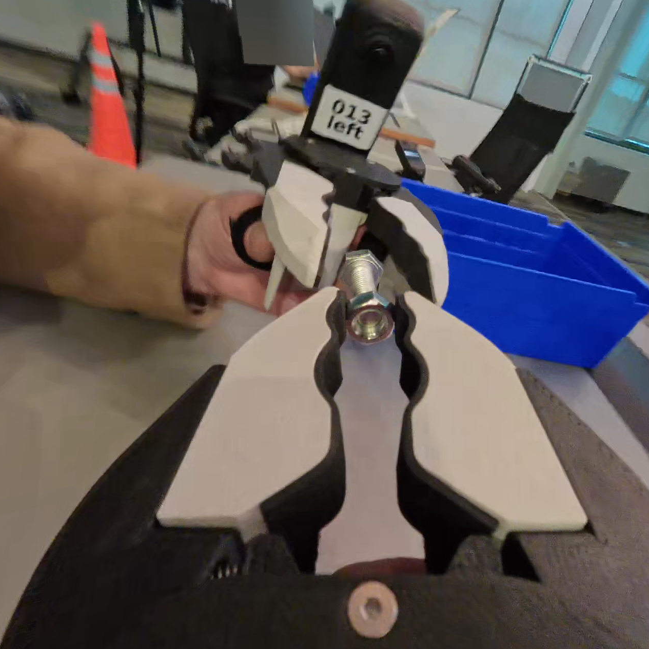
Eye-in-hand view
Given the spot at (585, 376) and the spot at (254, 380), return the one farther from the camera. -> the spot at (585, 376)
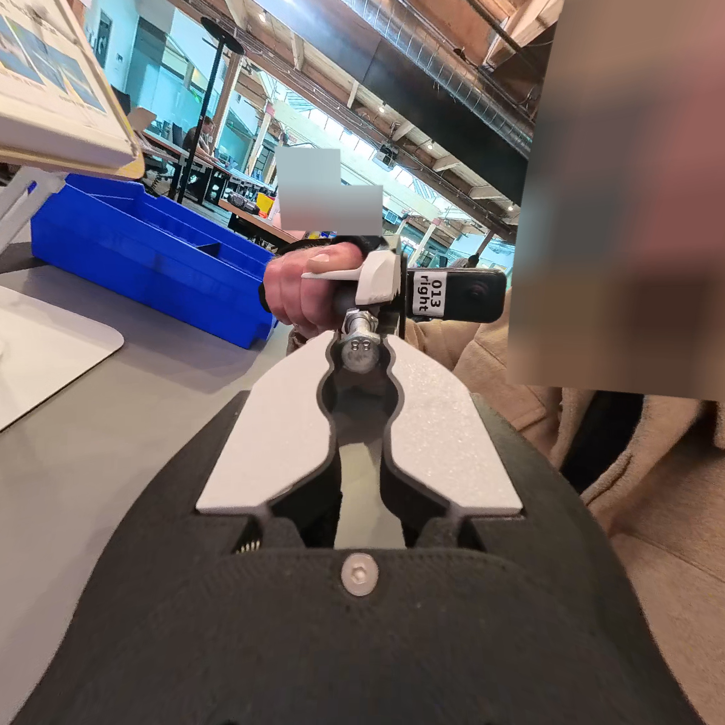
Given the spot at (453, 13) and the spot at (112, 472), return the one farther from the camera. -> the spot at (453, 13)
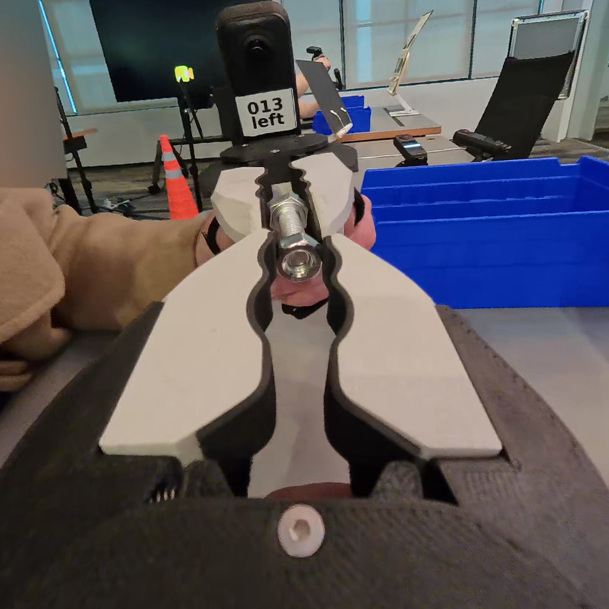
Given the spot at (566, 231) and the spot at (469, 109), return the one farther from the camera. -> the spot at (469, 109)
